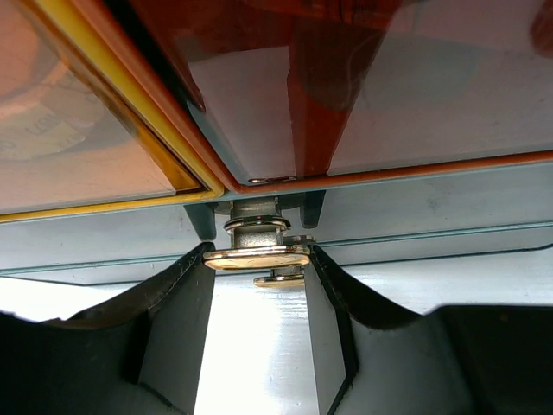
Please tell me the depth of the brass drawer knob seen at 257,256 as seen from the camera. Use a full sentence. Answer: The distance from the camera to the brass drawer knob seen at 257,256 is 123 mm.
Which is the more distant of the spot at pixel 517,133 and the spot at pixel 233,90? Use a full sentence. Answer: Measured from the camera, the farther of the spot at pixel 517,133 and the spot at pixel 233,90 is the spot at pixel 517,133.
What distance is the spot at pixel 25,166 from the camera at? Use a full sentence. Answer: The camera depth at the spot at pixel 25,166 is 91 mm.
